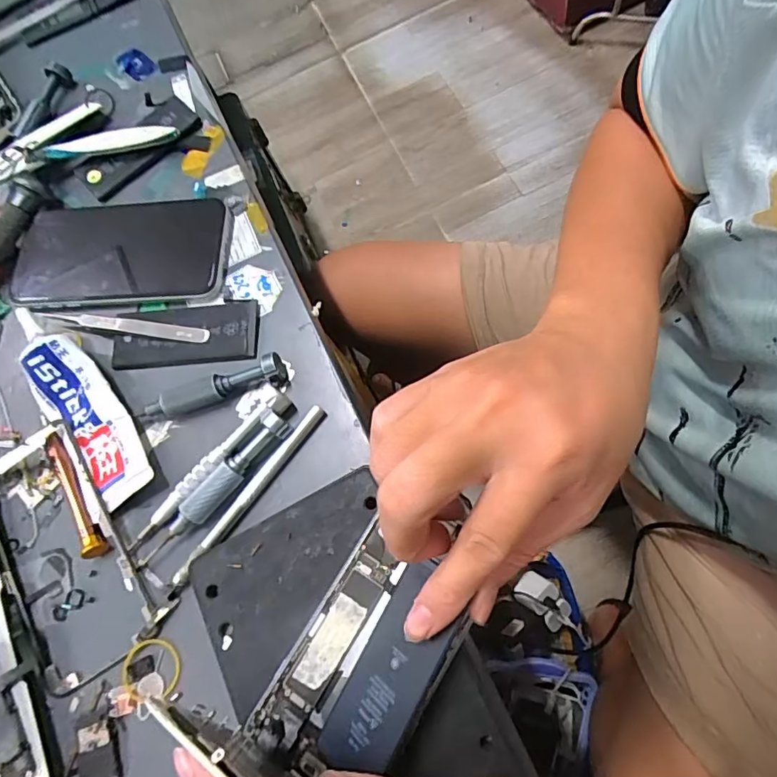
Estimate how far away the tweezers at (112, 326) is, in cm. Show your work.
Edge pixels: (34, 313), (209, 338)
Physical span across the line of sight ~ 11.4 cm
Span in the image = sqrt((209 - 34)**2 + (338 - 313)**2) = 177 px
Focal length ~ 510 px
Distance = focal length * physical span / span in the image = 510 * 11.4 / 177 = 32.8 cm
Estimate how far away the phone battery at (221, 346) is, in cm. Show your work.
Edge pixels: (112, 342), (259, 329)
Physical span across the line of sight ~ 9.3 cm
Span in the image = sqrt((259 - 112)**2 + (342 - 329)**2) = 148 px
Distance = focal length * physical span / span in the image = 510 * 9.3 / 148 = 32.0 cm
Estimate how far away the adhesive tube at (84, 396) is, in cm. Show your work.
Edge pixels: (16, 310), (139, 491)
Physical span across the line of sight ~ 13.1 cm
Span in the image = sqrt((139 - 16)**2 + (491 - 310)**2) = 219 px
Distance = focal length * physical span / span in the image = 510 * 13.1 / 219 = 30.5 cm
